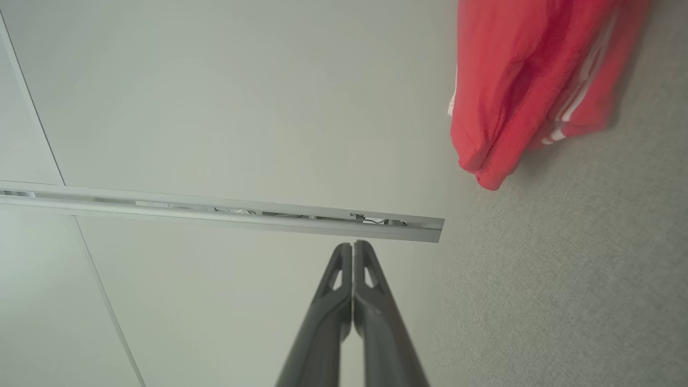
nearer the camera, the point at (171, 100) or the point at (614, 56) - the point at (614, 56)
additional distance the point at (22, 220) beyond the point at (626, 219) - 0.49 m
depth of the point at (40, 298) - 0.73 m
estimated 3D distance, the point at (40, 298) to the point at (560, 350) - 1.09 m
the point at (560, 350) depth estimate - 0.18 m
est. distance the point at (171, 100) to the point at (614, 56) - 0.58 m
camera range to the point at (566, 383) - 0.17 m
